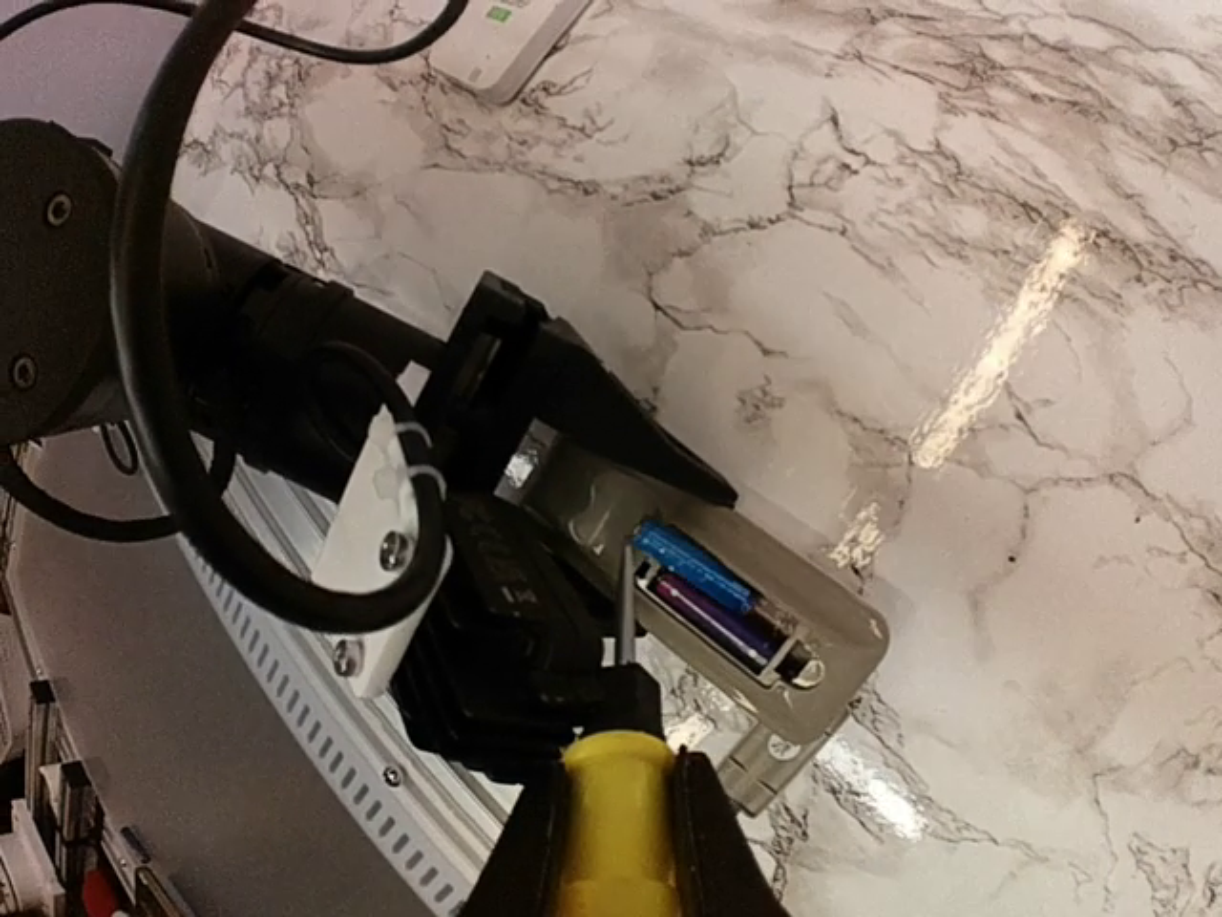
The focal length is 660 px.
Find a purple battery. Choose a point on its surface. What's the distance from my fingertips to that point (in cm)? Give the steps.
Where the fingertips would meet: at (610, 783), depth ≈ 9.4 cm
Purple battery: at (684, 600), depth ≈ 19.5 cm
Ahead = object depth - fingertip depth = 19.5 - 9.4 = 10.1 cm
Right of the fingertips ≈ 2.4 cm
Down from the fingertips ≈ -0.7 cm
Straight-line distance = √(ahead² + right² + down²) = √(10.1² + 2.4² + (-0.7)²) = 10.4 cm
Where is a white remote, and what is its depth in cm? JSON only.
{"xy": [503, 39], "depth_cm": 25.5}
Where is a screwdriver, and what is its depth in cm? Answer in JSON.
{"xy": [617, 874], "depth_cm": 7.1}
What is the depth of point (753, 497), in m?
0.215
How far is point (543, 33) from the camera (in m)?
0.251
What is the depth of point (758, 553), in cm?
19.4
